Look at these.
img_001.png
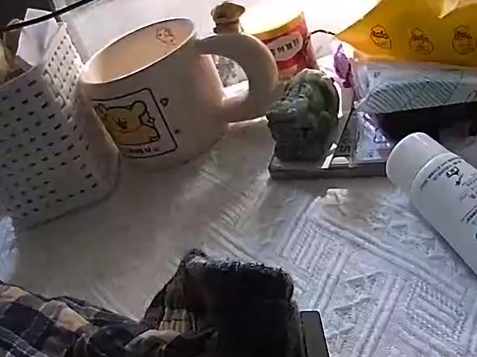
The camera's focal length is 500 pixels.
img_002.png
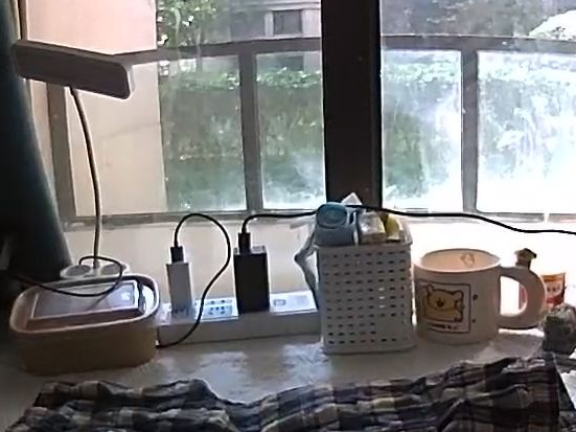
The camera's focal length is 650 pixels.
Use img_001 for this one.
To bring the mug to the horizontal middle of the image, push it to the right.
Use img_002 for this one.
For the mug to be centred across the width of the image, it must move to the left.
